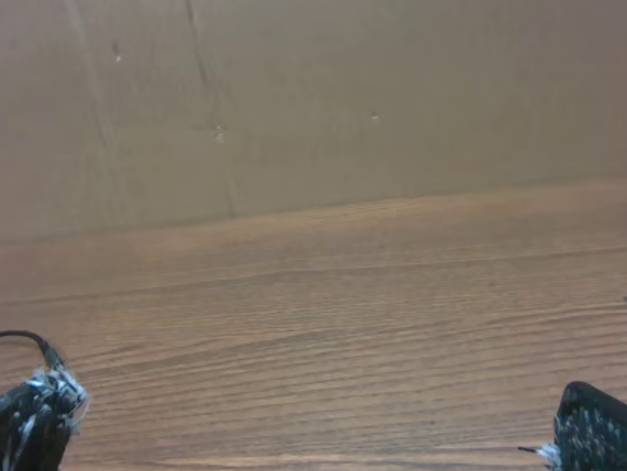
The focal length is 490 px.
Operator: How far is the spot at (x=509, y=53) from where the picture was taken?
1: 84 centimetres 2: 54 centimetres
Robot: 2
Operator: How far is the spot at (x=228, y=286) from where the picture was taken?
1: 50 centimetres 2: 90 centimetres
Robot: 1
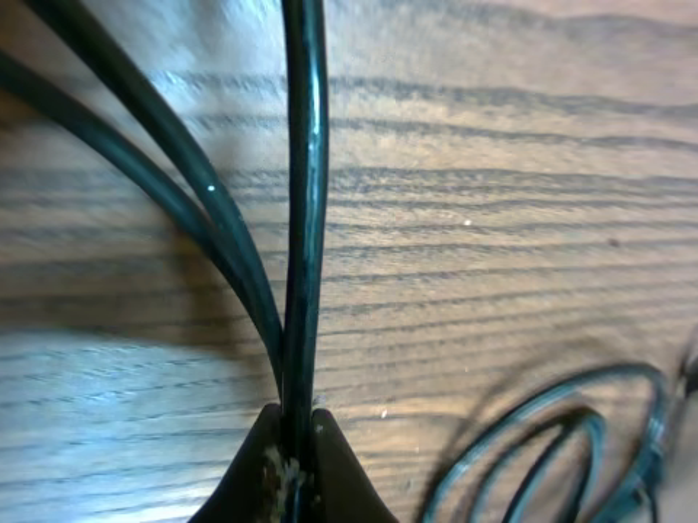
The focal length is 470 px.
Operator: How far is the spot at (x=58, y=453) from where the picture was taken?
1: 14 centimetres 2: 9 centimetres 3: 23 centimetres 4: 6 centimetres
Robot: 2
Operator: How far is the spot at (x=51, y=407) from where the picture was taken?
1: 8 centimetres 2: 17 centimetres
Robot: 1
